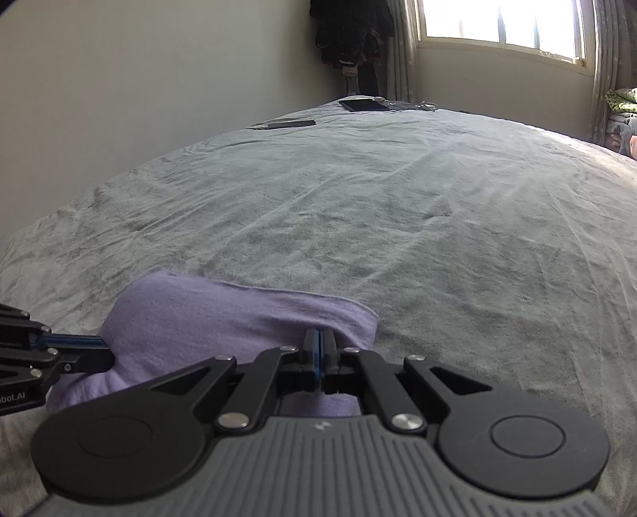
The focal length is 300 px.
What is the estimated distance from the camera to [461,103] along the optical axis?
1.88 metres

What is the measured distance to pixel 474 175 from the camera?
41.5 cm

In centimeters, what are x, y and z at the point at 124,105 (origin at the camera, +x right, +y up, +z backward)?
(-92.6, 75.0, -101.9)

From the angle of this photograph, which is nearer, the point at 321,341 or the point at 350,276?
the point at 321,341

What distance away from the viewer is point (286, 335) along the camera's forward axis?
0.538 feet

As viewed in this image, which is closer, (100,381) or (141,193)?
(100,381)

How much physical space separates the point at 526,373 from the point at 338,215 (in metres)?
0.24

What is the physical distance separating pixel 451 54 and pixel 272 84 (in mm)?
1410

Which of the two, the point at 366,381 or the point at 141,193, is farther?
the point at 141,193

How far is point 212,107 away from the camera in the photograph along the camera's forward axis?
143.6 centimetres

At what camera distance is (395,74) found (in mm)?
1945

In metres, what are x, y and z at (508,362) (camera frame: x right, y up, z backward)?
(0.118, -0.062, -0.152)

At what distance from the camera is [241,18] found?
1293 millimetres

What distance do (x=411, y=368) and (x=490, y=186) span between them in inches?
15.58

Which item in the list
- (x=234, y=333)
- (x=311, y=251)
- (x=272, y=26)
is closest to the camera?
(x=234, y=333)

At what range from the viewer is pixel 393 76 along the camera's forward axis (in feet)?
6.44

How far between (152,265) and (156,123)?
4.374ft

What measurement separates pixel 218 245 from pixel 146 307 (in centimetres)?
12.6

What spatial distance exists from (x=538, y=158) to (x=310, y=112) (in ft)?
2.96

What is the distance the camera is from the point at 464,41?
1598 mm

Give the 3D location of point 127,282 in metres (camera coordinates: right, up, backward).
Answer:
(-0.200, -0.019, -0.259)

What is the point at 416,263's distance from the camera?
9.49 inches

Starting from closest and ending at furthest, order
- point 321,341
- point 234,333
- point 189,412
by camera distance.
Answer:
point 189,412 → point 321,341 → point 234,333
